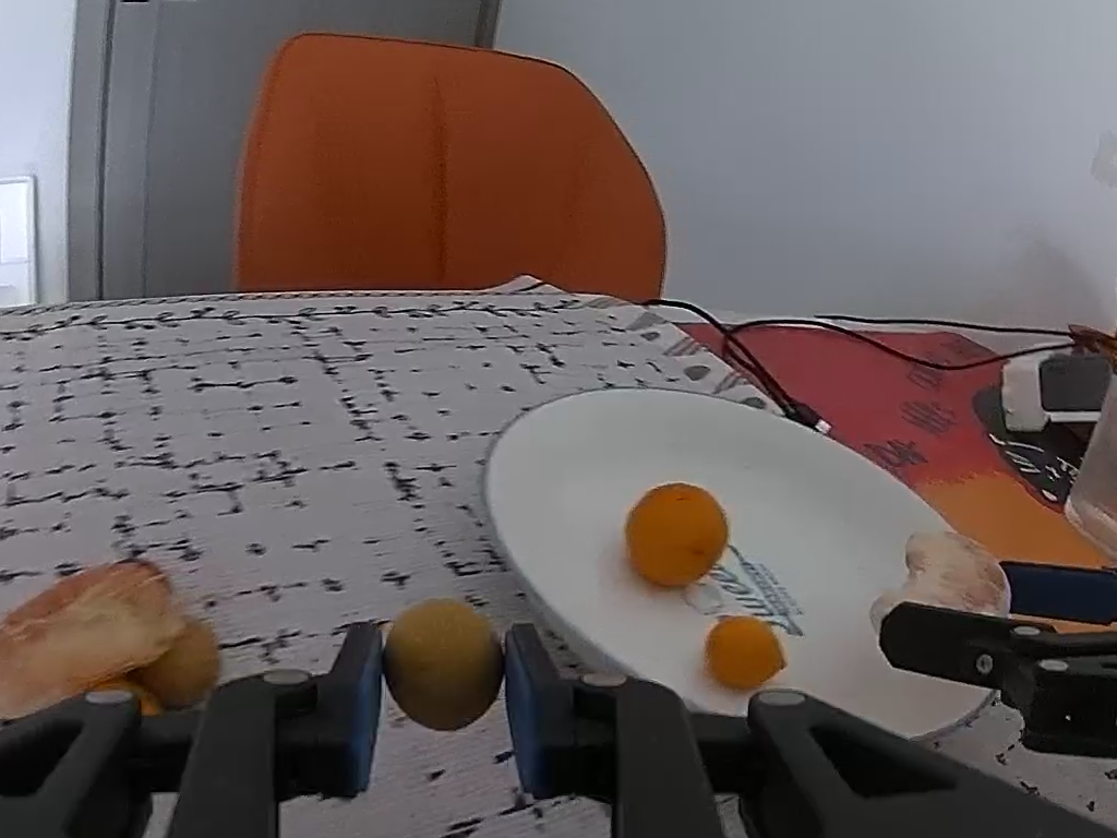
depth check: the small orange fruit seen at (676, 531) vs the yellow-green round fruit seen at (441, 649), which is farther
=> small orange fruit
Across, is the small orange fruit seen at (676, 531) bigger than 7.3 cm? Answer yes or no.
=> no
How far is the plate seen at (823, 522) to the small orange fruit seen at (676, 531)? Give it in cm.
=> 9.8
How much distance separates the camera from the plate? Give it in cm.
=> 32.9
